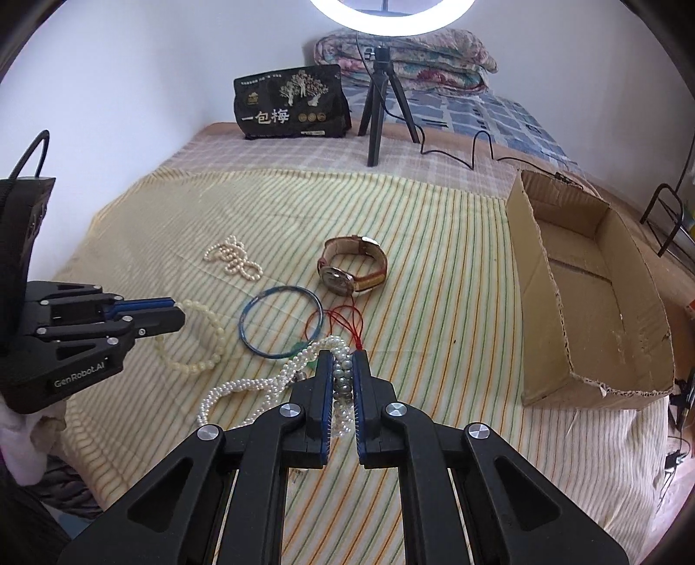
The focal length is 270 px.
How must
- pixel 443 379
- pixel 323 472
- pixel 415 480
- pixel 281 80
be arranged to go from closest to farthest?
pixel 415 480 → pixel 323 472 → pixel 443 379 → pixel 281 80

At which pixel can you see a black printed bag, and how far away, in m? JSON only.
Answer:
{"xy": [291, 104], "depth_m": 0.416}

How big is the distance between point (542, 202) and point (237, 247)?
1.214 feet

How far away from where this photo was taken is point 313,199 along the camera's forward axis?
0.312 meters

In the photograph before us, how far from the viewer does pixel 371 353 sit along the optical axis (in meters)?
0.193

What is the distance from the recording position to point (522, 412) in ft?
0.492

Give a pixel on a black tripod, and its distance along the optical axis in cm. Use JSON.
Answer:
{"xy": [378, 108], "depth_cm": 33.6}

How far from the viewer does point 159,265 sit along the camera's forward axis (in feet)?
0.865

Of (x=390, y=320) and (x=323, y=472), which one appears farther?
(x=390, y=320)

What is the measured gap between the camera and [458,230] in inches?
10.44

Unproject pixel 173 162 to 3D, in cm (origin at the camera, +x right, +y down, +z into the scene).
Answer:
(-37.5, -28.1, 46.1)

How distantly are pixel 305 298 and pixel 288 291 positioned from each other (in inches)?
0.68

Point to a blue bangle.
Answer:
(282, 322)

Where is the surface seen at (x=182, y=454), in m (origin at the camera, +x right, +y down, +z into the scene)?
(-0.040, 0.042, 0.049)

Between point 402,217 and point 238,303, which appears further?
point 402,217

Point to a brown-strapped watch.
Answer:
[352,269]

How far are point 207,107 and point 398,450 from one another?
2.651 ft

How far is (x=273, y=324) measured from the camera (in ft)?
0.691

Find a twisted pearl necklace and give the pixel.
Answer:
[243,385]

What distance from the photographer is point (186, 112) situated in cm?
48.0

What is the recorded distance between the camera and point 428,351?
18.8 cm

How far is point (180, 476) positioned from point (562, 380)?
18.5 centimetres

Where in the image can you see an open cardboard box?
(600,304)
